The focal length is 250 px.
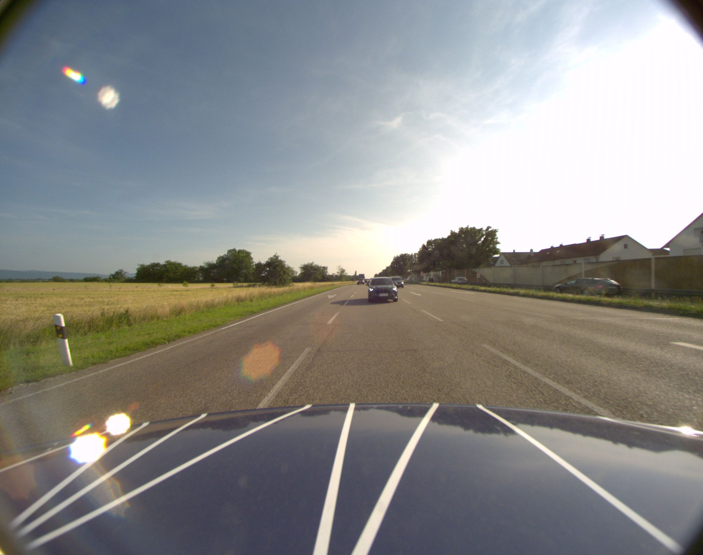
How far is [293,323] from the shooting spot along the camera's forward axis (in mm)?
9445

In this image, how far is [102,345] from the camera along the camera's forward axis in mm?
6939

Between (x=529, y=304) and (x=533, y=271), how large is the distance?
25.9 meters

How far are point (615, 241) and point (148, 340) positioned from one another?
6740cm

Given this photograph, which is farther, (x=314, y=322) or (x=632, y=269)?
(x=632, y=269)

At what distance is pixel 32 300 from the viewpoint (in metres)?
18.6

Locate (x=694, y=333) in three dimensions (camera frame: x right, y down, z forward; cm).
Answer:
(824, 128, 595)

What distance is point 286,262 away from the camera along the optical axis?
4066cm

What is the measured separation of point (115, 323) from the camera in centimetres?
912

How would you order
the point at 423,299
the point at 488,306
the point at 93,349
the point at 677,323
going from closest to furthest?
the point at 93,349
the point at 677,323
the point at 488,306
the point at 423,299

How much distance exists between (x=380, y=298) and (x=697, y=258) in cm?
2117

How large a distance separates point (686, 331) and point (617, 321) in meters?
1.43

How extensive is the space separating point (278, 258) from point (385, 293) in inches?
1114

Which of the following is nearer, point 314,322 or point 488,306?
point 314,322

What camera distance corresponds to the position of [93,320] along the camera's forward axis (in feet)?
28.2

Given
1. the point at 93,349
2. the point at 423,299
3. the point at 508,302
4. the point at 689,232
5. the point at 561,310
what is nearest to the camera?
the point at 93,349

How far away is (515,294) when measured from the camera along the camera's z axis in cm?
1693

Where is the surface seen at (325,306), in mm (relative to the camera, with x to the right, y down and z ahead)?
(-1684, 1596, 15031)

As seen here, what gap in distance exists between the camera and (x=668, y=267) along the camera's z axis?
18.0 meters

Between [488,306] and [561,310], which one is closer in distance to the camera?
[561,310]

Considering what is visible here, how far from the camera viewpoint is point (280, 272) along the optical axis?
39.0m

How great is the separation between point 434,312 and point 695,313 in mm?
7682

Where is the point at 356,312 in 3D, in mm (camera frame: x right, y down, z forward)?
(175, 1504, 11628)
